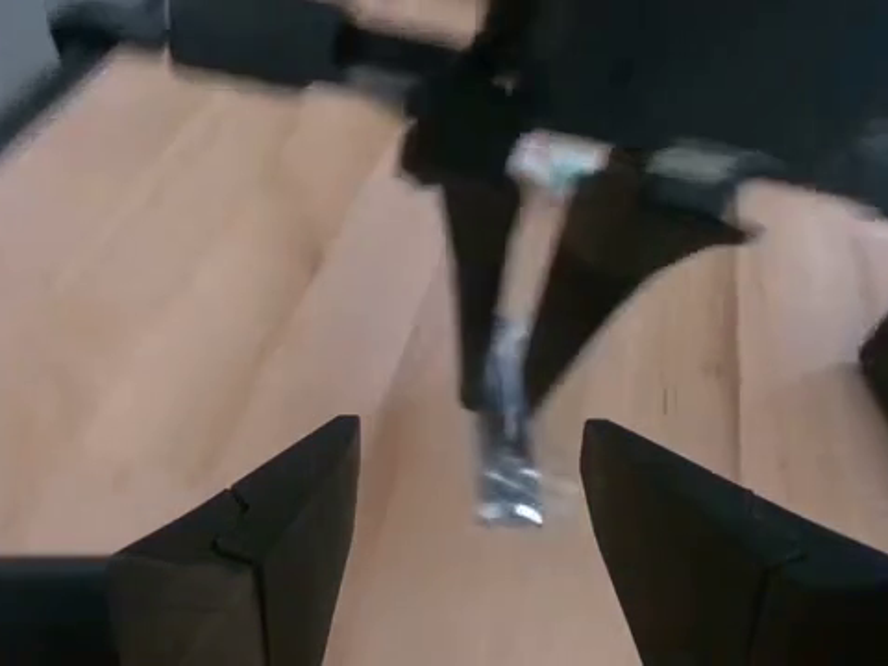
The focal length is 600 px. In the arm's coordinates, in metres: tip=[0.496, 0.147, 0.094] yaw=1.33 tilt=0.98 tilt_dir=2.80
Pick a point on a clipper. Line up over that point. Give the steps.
Clipper: at (509, 461)
Going straight down, the gripper lands at: (413, 577)
Gap right in the image ≈ 0.018 m
Gap up in the image ≈ 0.016 m
Image right, in the arm's axes = (cos(yaw), sin(yaw)) = (cos(1.33), sin(1.33)) = (0.238, 0.971)
Image up, in the arm's axes = (-sin(yaw), cos(yaw)) = (-0.971, 0.238)
Move = gap right × image right + gap up × image up = 0.018 × (0.238, 0.971) + 0.016 × (-0.971, 0.238) = (-0.011, 0.021) m
Target = tip + move = (0.496, 0.147) + (-0.011, 0.021) = (0.485, 0.168) m
Distance to move = √((-0.011)² + 0.021²) = 0.024 m
Lined up to begin with (within 0.02 m)? 0.024 ≥ 0.02, so no
